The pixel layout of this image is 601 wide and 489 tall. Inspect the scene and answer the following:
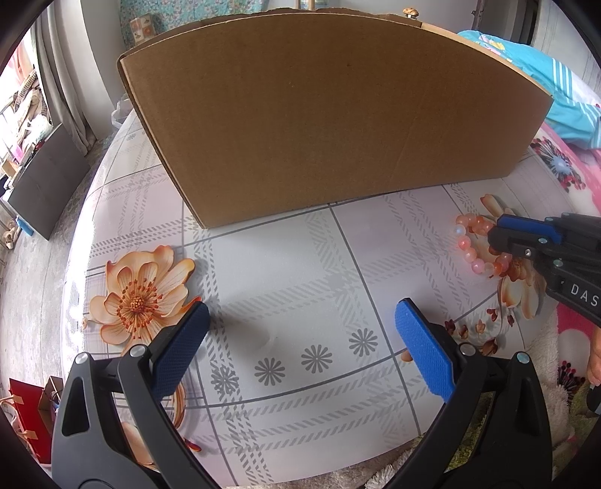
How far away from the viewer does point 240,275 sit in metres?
0.13

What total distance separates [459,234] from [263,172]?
14.0cm

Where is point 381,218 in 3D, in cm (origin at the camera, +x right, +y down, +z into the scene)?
(5.3, -1.4, 14.7)

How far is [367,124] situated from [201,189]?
9.0cm

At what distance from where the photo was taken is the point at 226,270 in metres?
0.13

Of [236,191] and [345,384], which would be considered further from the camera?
[236,191]

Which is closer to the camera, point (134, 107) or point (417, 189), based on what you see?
point (134, 107)

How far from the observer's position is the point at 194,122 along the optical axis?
0.254ft

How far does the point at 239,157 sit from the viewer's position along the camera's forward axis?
10.0 centimetres

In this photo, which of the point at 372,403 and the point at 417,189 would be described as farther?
the point at 417,189

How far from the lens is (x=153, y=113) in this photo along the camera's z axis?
6.7 cm

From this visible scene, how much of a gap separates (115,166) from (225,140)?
202 mm

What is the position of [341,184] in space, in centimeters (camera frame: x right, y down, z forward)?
(2.4, -3.3, 13.5)

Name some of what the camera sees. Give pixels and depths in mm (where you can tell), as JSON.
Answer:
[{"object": "cardboard box", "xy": [319, 124], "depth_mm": 93}, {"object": "bracelet", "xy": [466, 245]}]

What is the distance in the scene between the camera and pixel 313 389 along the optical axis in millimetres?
96

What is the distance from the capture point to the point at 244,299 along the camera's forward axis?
0.395 feet

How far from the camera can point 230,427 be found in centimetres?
8.3

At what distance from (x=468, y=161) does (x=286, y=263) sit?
6.18 inches
